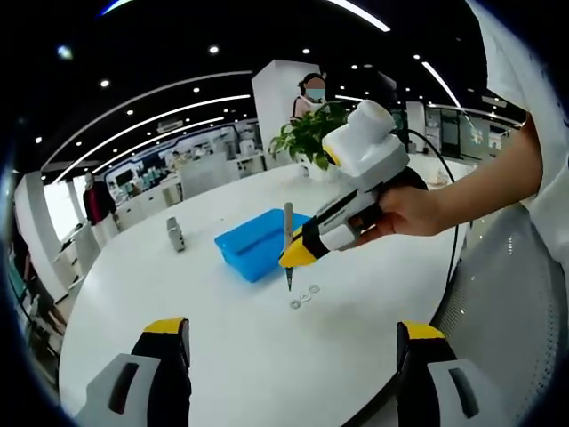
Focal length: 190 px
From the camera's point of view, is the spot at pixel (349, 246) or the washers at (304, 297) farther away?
the washers at (304, 297)
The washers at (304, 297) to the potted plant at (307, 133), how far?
60.0 cm
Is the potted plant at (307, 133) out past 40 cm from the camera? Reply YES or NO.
YES
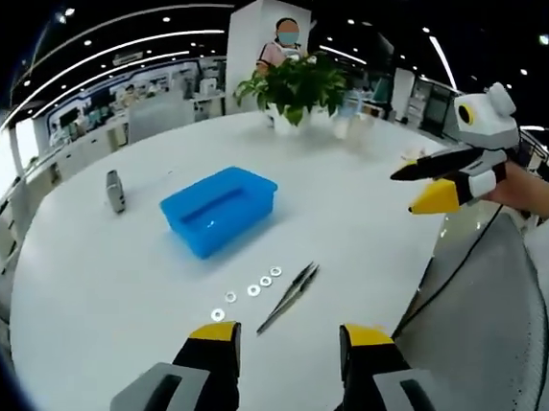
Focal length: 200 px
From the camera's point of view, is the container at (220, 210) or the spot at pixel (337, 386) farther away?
the container at (220, 210)
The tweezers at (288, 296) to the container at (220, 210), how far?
20.4 cm
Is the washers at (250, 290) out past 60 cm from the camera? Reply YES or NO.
NO
